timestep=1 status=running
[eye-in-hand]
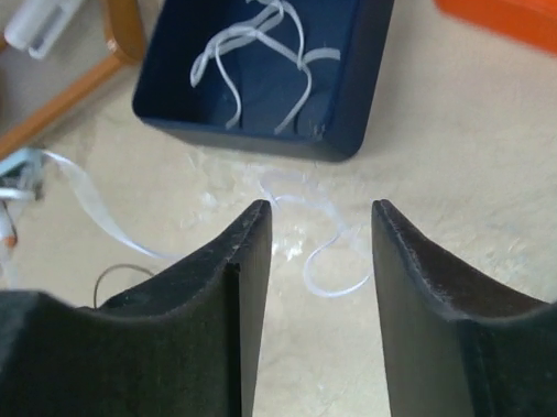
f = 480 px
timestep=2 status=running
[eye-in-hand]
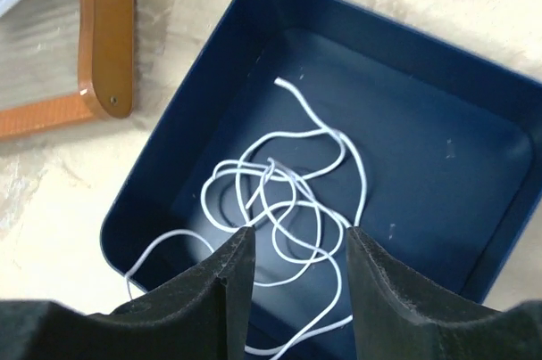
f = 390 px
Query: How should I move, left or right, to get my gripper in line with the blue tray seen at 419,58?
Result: Right
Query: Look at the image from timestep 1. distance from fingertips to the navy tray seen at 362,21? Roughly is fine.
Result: 214 millimeters
